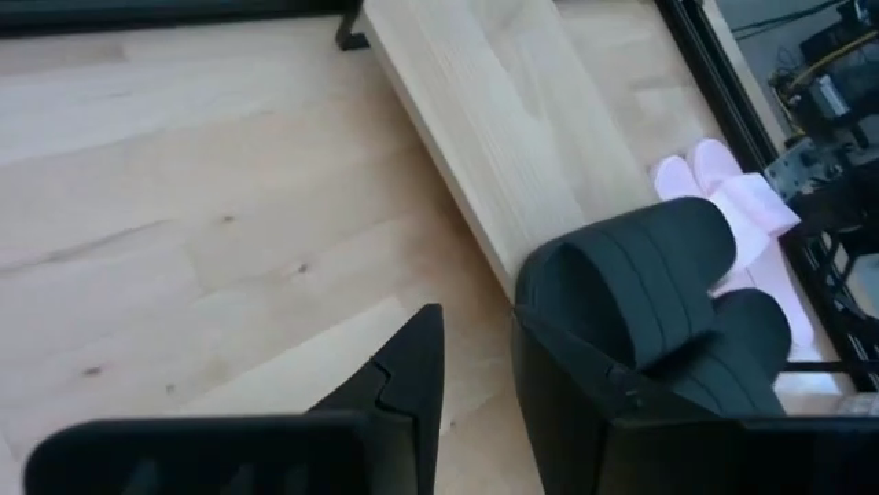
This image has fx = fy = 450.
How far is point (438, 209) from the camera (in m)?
0.328
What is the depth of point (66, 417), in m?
0.199
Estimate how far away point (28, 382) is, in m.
0.197
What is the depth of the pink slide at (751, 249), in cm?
52.7
